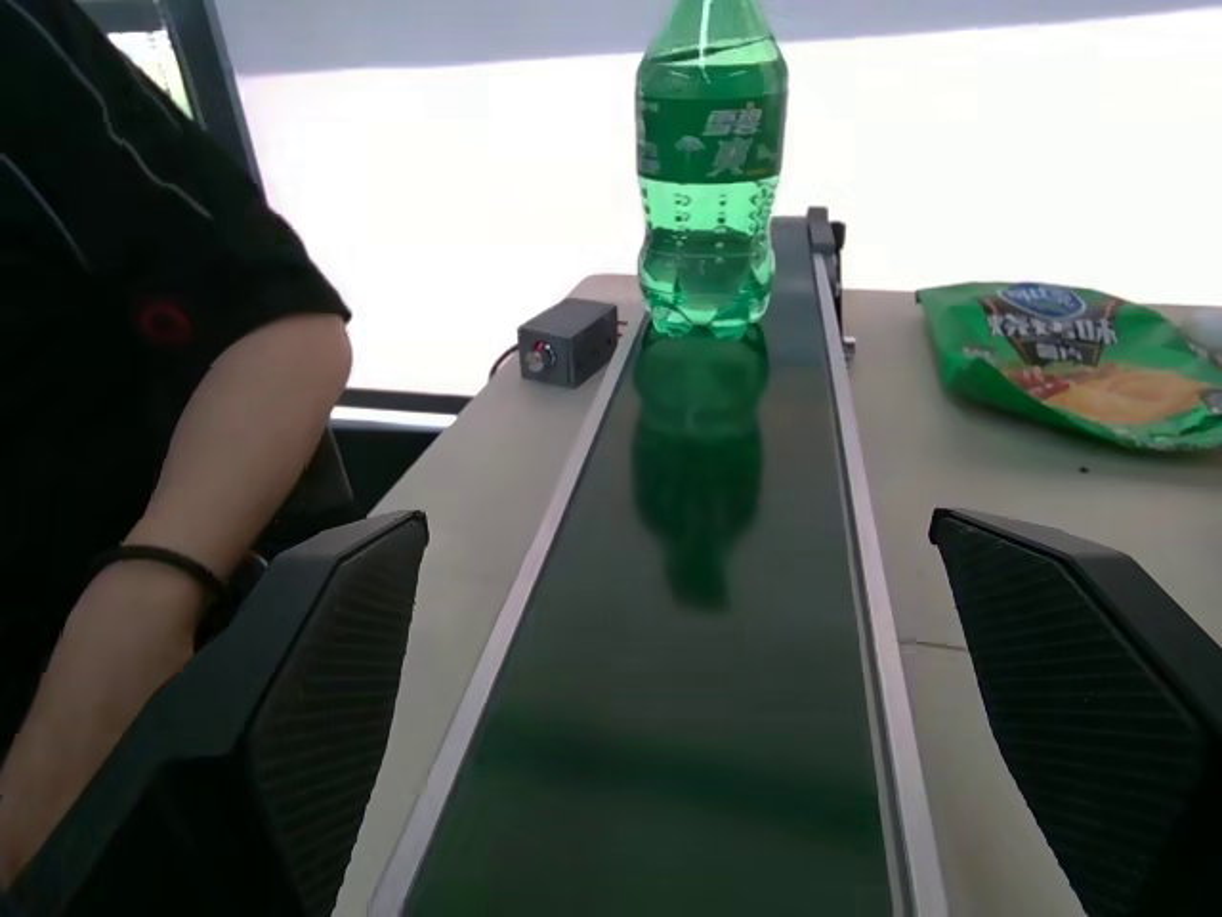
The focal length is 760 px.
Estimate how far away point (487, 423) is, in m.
0.450
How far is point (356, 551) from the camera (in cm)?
8.2
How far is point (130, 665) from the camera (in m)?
0.325
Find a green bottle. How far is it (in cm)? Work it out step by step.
Location: (694, 211)
Endpoints: (638, 169), (779, 169)
Size in pixels = 779 - 638 = 141 px
Real size ≈ 6.1 cm
Distance = focal length * real size / size in pixels = 760 * 6.1 / 141 = 32.9 cm
